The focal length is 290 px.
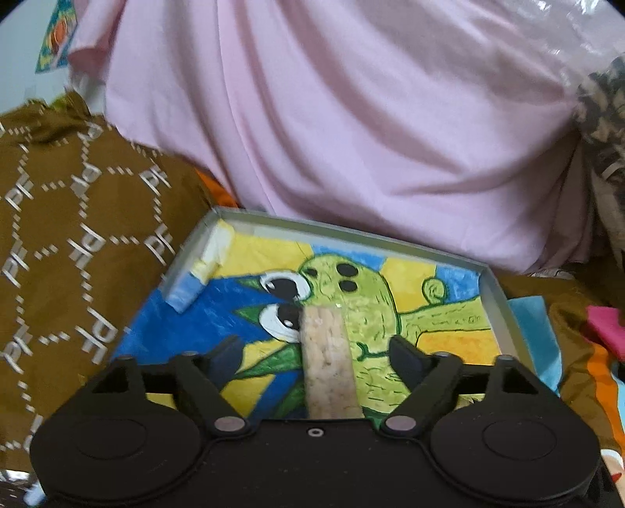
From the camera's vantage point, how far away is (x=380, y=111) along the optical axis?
32.3cm

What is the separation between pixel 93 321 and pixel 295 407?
16.4 cm

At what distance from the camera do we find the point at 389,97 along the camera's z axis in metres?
0.318

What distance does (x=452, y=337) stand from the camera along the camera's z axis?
0.280 m

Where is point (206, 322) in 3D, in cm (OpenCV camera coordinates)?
(-9.6, 4.6, 24.2)

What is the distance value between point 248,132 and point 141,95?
17.5 centimetres

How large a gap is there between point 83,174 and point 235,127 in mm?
185

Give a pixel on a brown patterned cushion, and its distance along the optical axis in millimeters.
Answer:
(70, 254), 166 millimeters

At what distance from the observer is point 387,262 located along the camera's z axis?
338 mm

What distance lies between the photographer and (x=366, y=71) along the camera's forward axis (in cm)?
30.6

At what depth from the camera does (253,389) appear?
20.8cm

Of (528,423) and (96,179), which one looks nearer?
(528,423)

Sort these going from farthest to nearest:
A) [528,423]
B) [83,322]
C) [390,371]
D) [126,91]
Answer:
1. [126,91]
2. [390,371]
3. [83,322]
4. [528,423]

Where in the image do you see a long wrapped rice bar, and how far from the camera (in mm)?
[328,360], 208 mm

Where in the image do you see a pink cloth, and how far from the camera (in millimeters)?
(352,129), 337 millimeters

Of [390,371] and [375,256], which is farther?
[375,256]

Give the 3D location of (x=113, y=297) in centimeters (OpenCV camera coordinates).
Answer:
(-15.1, 2.1, 18.0)

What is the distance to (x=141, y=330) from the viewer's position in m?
0.189

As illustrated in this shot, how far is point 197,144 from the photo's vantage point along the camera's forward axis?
1.059ft

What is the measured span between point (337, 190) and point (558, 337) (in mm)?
315

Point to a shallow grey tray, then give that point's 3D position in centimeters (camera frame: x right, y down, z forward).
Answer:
[498,297], at (22.1, 3.4, 30.2)
